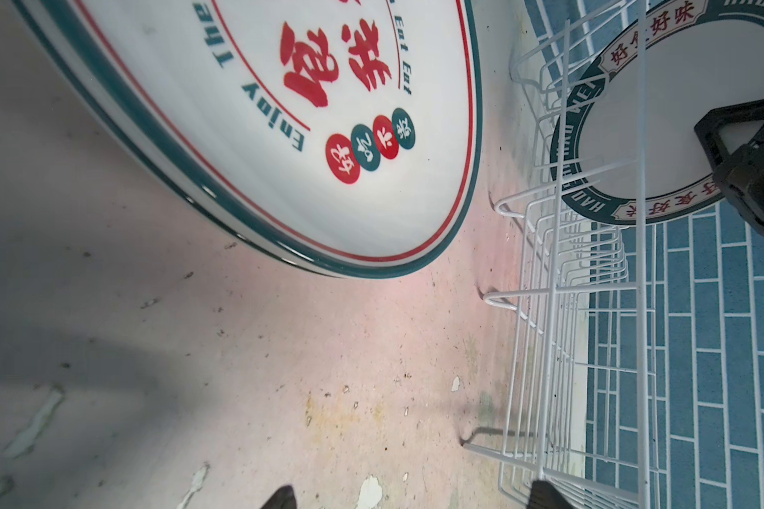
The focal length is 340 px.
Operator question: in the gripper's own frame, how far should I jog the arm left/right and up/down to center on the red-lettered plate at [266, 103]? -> The alignment correction needed for the red-lettered plate at [266, 103] in the tool frame is 0.048 metres left and 0.093 metres up.
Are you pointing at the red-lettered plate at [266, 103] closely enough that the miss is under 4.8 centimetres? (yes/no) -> No
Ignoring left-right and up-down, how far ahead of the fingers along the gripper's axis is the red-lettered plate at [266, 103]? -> Along where the gripper points, the separation between its tips and the red-lettered plate at [266, 103] is 0.069 metres.
